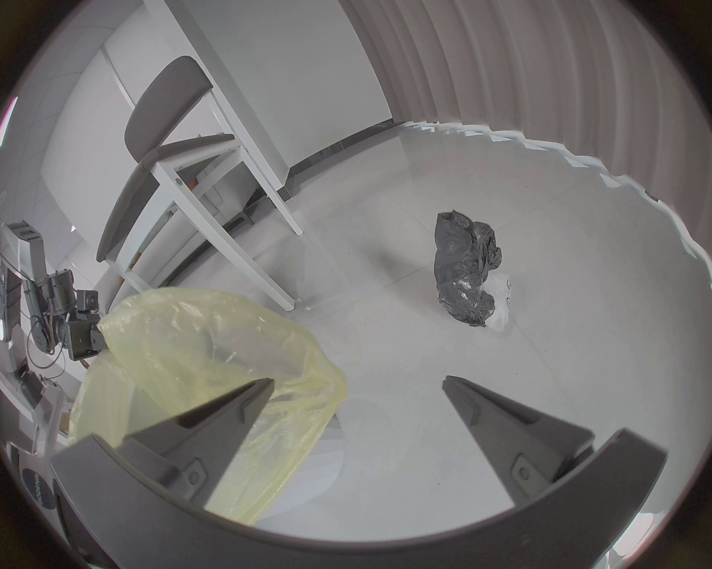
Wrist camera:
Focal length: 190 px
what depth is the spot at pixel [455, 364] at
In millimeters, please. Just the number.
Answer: 258
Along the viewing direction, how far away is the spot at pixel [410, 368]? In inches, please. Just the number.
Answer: 11
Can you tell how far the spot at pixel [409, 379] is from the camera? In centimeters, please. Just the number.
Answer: 27
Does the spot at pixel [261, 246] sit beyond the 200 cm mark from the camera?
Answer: no
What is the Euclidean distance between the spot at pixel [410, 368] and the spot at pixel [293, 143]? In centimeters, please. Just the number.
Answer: 201
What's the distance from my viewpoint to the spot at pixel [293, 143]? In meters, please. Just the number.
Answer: 1.49
